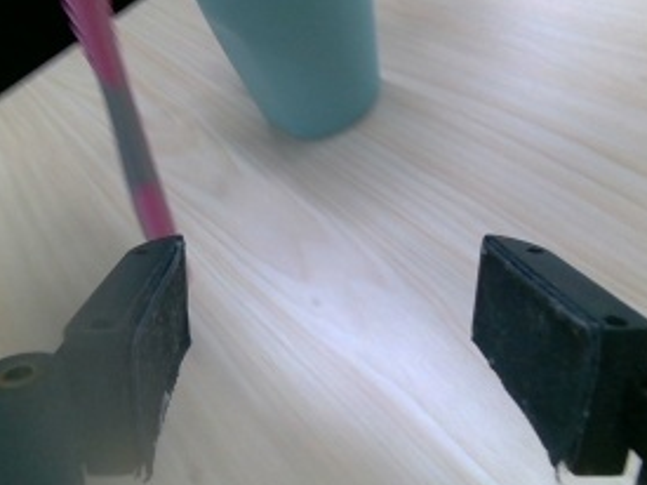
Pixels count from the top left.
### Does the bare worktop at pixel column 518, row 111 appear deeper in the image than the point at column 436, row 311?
yes

